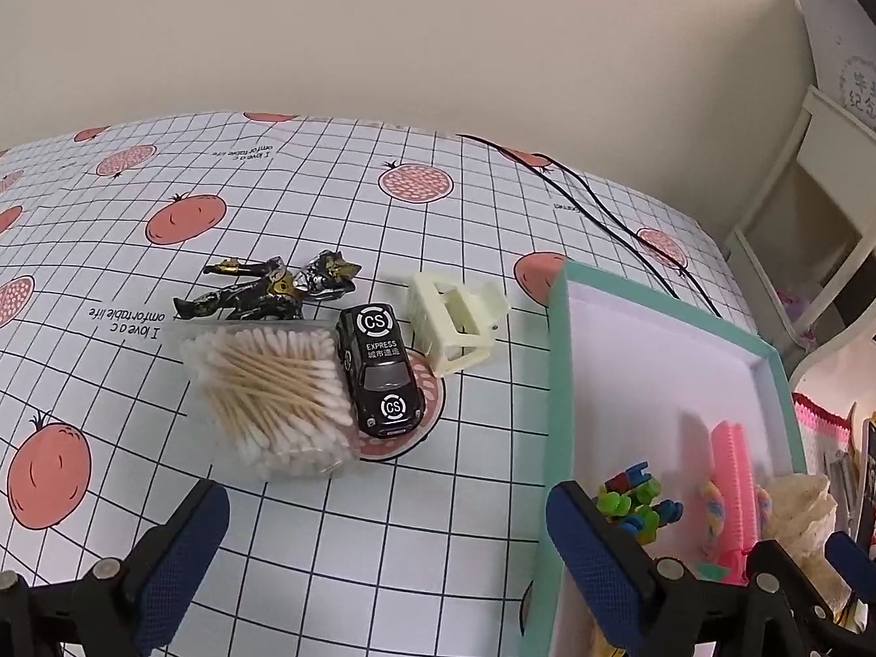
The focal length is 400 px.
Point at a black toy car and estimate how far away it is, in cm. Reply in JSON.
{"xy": [380, 377], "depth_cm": 18.4}
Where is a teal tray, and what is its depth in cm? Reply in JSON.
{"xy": [558, 394], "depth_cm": 19.7}
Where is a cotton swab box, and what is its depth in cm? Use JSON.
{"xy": [272, 397], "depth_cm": 17.0}
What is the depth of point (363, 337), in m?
0.190
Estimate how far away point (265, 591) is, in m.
0.149
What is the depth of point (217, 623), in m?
0.137
